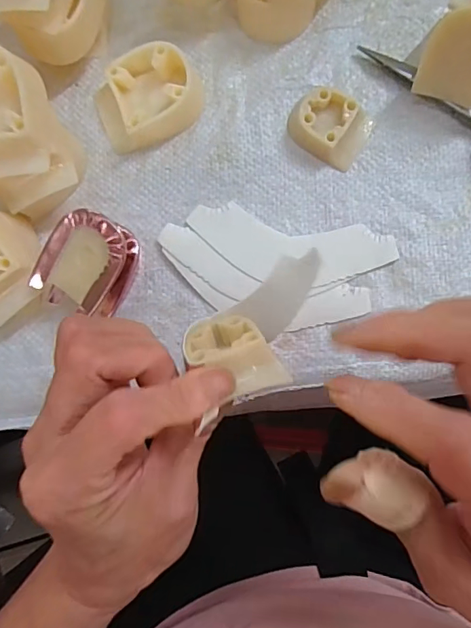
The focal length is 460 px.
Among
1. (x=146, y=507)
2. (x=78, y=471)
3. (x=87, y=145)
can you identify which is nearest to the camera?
(x=78, y=471)

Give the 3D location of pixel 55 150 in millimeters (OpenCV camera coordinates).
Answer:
(-95, -86, 244)

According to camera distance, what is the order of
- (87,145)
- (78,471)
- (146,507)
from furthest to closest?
1. (87,145)
2. (146,507)
3. (78,471)

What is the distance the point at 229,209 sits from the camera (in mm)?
271

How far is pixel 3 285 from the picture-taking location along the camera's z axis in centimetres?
24.4

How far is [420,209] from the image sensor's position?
0.860ft

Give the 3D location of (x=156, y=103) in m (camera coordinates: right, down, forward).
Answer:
(-0.046, -0.123, 0.269)

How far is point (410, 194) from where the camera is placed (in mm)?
264

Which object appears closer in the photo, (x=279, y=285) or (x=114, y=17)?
(x=279, y=285)

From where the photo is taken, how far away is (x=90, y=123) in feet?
0.93

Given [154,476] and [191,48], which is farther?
[191,48]

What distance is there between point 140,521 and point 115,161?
0.673 ft

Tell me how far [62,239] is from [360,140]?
0.18m

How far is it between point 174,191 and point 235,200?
37 mm

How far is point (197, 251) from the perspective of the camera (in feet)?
0.87

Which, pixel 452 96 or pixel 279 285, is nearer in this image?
pixel 279 285

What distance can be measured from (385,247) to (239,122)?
11.3 cm

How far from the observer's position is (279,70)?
27.6cm

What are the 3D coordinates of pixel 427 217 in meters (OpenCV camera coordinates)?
(0.109, -0.055, 0.261)

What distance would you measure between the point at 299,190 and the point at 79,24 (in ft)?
0.51

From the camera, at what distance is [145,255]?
271mm

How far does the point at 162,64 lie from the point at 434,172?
168 mm

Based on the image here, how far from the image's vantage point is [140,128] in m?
0.27
